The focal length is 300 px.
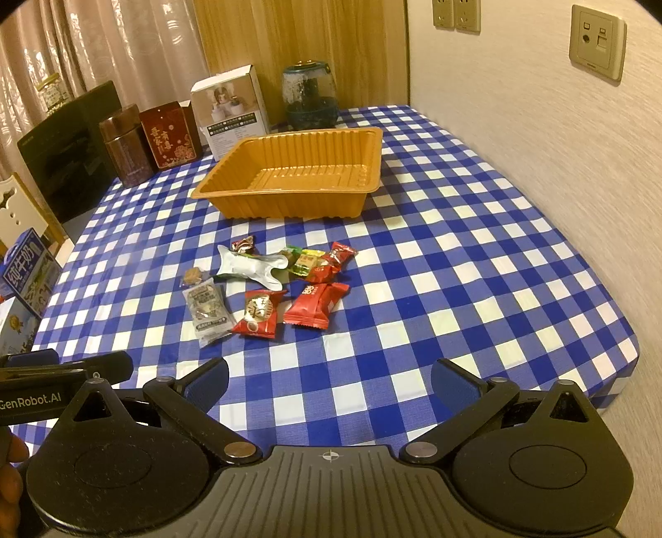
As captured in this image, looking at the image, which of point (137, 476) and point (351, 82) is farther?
point (351, 82)

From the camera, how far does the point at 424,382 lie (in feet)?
0.87

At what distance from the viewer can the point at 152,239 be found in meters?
0.47

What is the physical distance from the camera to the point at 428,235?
1.293 ft

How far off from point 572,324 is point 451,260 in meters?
0.17

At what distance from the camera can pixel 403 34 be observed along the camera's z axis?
0.59m

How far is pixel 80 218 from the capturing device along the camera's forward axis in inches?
32.11

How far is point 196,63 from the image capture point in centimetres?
114.3

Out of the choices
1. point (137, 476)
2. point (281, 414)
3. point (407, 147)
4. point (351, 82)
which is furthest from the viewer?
point (351, 82)

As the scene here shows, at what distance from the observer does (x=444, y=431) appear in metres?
0.06

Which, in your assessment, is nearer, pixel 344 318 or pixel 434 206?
pixel 344 318

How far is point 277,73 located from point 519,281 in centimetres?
70.6

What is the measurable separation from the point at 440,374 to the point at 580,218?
391 millimetres

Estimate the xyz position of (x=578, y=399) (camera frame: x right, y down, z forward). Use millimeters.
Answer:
(70, 32, 62)

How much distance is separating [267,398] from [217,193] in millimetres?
293

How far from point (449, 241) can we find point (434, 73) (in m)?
0.49

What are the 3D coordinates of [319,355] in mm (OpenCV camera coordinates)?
(-11, 68, 298)

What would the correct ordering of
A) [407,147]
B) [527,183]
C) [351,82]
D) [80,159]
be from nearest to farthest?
[527,183] → [407,147] → [351,82] → [80,159]

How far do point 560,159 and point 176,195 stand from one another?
68.8 cm

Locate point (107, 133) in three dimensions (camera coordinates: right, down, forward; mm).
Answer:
(-530, -362, 524)

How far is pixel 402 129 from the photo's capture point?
633 mm

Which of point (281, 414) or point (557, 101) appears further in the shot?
point (557, 101)

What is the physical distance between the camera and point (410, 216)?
42.3 cm
